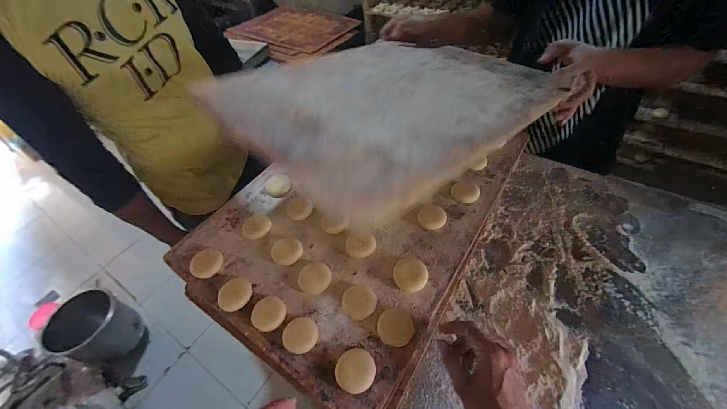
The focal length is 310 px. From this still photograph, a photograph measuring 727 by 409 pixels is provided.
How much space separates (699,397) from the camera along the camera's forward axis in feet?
1.241

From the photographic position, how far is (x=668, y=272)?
48.4 centimetres

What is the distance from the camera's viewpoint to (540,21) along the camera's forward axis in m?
0.705

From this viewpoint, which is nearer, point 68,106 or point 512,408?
point 512,408

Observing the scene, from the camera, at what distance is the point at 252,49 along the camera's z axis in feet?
4.854

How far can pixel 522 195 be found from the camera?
0.609m

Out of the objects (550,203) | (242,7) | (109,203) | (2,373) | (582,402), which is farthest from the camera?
(242,7)

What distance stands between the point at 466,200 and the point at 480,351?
10.43 inches

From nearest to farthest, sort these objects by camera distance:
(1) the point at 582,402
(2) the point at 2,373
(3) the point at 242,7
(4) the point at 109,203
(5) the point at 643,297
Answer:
(1) the point at 582,402 → (5) the point at 643,297 → (4) the point at 109,203 → (2) the point at 2,373 → (3) the point at 242,7

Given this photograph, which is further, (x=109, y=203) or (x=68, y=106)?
(x=109, y=203)

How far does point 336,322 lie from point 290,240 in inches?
6.30

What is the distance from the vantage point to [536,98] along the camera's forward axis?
21.02 inches

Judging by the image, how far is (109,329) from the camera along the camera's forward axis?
123.4 centimetres

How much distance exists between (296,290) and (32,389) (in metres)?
1.506

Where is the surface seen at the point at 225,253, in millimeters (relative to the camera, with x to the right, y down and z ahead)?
(-228, 81, 507)

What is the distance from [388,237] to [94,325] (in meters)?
1.288

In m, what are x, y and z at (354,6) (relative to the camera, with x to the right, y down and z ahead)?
(-0.052, -1.187, 1.830)

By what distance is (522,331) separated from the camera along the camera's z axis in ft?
1.440

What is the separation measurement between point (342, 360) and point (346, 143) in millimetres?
274

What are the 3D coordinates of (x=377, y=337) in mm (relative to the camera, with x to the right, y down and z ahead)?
(18, 178, 409)

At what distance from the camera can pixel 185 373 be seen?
132.8 cm

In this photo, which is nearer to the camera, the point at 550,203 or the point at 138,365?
the point at 550,203

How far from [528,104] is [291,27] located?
1.682 m
